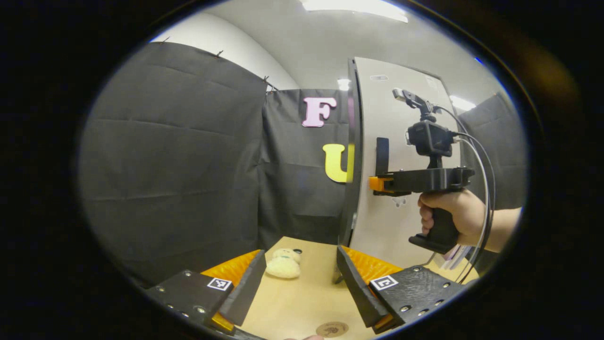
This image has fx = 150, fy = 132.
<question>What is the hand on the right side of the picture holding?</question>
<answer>It is holding a black hand-held gripper device with a camera mounted on it.</answer>
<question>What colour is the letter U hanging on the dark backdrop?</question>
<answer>The letter U is yellow.</answer>
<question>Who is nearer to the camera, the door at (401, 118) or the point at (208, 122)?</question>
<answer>Should be the door at (401, 118).</answer>
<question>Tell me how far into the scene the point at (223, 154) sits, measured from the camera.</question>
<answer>It's roughly 1.002 m from the lens.</answer>
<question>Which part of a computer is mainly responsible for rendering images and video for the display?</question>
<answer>The graphics processing unit (GPU)</answer>
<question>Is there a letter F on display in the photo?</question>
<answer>Yes, there is a letter F on the dark backdrop.</answer>
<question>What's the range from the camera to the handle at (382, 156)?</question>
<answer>Its depth is about 0.343 m.</answer>
